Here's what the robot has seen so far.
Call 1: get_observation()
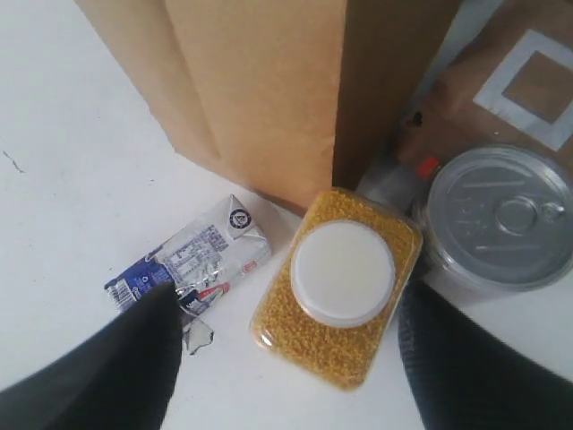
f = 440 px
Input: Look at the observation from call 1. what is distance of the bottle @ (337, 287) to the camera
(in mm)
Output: Close to 168 mm.
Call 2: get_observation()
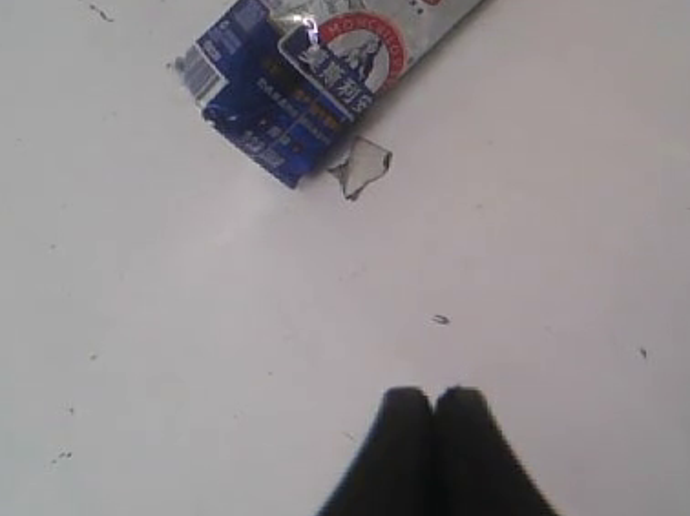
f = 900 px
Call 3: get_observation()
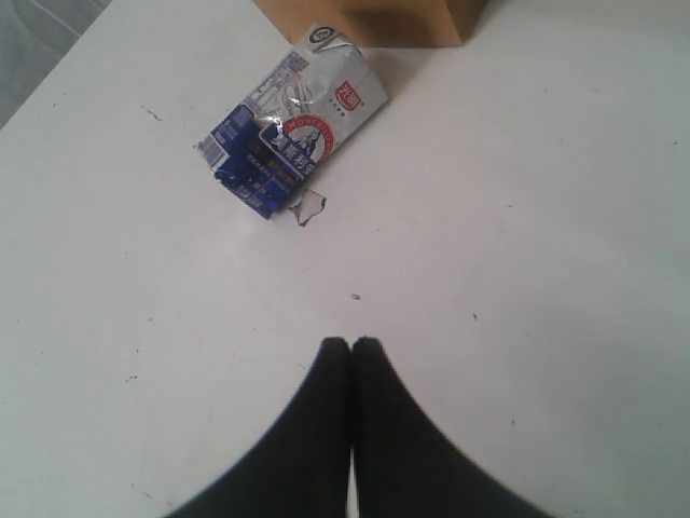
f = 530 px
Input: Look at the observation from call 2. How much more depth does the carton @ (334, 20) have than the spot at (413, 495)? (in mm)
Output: 187 mm, approximately.
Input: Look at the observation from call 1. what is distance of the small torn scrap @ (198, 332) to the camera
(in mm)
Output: Close to 319 mm.
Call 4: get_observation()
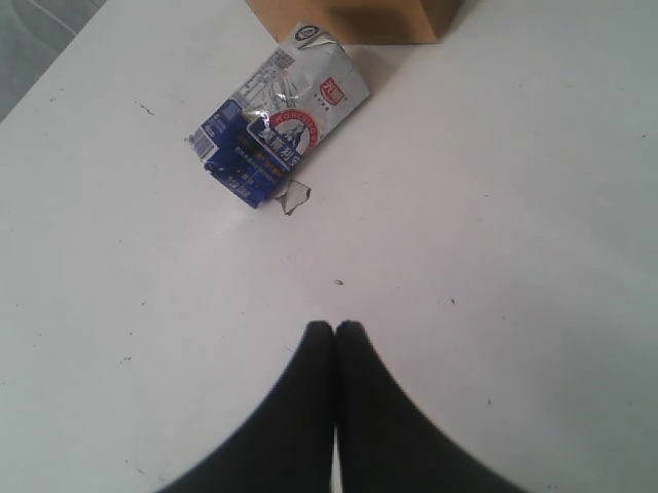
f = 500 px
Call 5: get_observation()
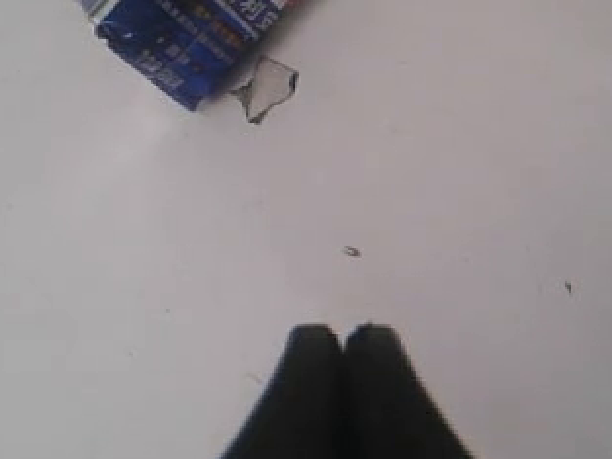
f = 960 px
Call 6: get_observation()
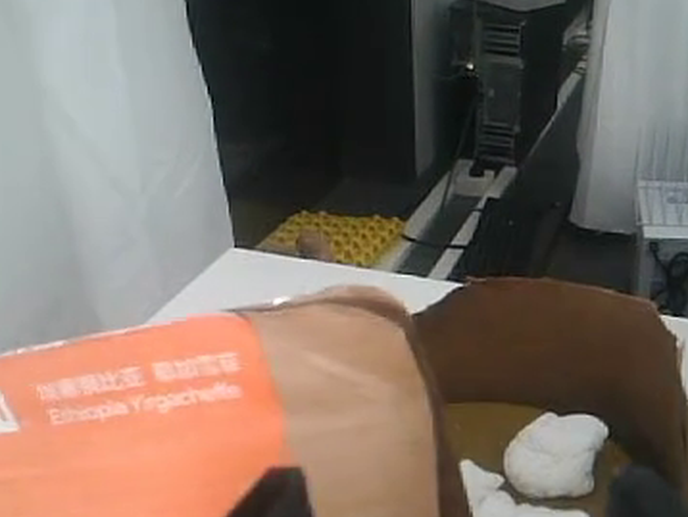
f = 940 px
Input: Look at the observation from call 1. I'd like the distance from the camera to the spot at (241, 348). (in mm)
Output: Maybe 313 mm.
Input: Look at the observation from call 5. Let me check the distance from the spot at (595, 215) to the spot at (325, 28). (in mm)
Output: Best guess: 109 mm.
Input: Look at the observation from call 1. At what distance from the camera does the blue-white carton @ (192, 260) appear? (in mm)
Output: 286 mm.
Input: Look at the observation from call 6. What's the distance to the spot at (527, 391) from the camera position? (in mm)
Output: Somewhere near 278 mm.
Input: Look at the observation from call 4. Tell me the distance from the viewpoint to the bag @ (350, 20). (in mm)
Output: I'd say 305 mm.
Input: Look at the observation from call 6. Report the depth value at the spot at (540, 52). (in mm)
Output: Maybe 2420 mm.
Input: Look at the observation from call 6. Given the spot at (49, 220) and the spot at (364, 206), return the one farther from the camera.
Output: Probably the spot at (364, 206).
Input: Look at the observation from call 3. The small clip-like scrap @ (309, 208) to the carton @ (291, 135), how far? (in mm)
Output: About 44 mm.
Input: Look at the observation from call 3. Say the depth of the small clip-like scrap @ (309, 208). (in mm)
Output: The depth is 302 mm.
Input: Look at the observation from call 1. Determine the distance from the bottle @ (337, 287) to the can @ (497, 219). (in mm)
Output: It comes to 100 mm.
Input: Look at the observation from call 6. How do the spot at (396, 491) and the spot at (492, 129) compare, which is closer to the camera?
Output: The spot at (396, 491) is in front.
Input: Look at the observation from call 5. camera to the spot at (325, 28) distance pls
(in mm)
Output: Its depth is about 283 mm.
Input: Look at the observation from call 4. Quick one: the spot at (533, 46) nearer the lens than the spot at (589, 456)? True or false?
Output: False
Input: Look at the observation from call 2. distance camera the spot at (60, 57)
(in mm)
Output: Approximately 457 mm.
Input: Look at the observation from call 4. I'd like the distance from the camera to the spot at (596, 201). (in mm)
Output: Estimated at 197 mm.
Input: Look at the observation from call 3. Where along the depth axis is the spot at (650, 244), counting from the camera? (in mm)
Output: It's 201 mm away.
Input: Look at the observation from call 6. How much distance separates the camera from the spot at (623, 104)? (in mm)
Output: Somewhere near 2060 mm.
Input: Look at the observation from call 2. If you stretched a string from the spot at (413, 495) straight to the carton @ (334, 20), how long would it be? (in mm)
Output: It's about 211 mm.
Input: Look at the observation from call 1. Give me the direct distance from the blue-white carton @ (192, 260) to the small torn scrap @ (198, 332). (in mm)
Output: 66 mm or so.
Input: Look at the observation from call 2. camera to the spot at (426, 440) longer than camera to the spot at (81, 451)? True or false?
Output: False
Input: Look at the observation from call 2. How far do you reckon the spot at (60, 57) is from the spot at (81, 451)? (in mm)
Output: I'd say 220 mm.
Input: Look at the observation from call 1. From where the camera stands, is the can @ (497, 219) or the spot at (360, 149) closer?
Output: Looks like the can @ (497, 219).
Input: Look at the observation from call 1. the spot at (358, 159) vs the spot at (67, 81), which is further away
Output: That's the spot at (67, 81).
